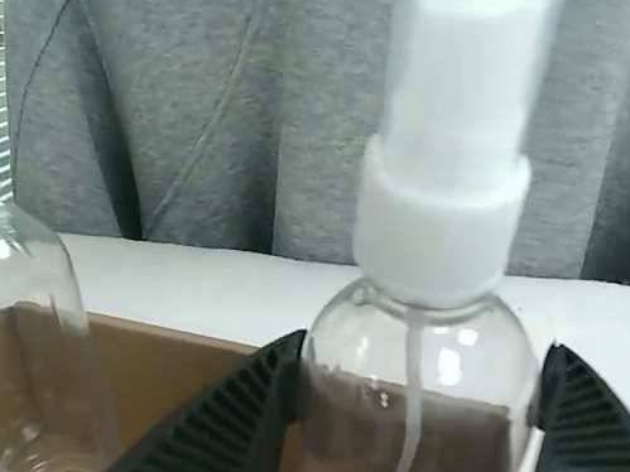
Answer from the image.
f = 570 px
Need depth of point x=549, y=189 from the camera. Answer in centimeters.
29.2 cm or so.
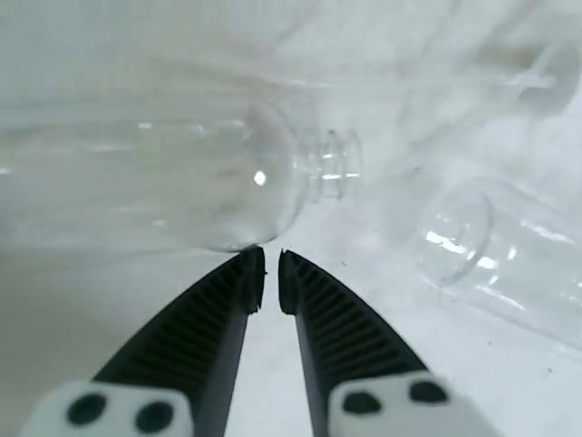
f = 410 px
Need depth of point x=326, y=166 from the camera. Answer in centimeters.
14.9 cm or so.
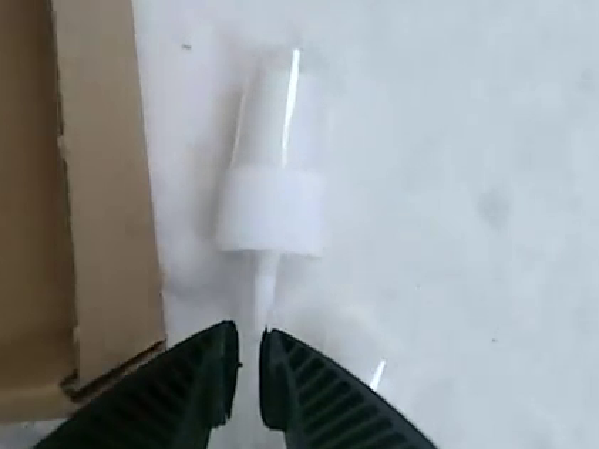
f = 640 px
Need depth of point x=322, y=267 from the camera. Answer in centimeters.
14.5 cm or so.
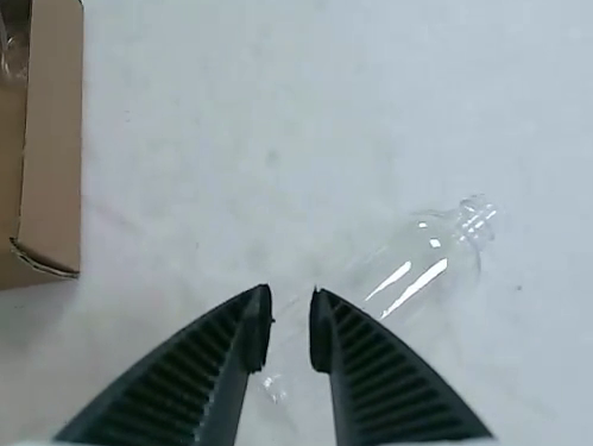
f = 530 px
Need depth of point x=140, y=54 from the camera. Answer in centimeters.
27.6 cm or so.
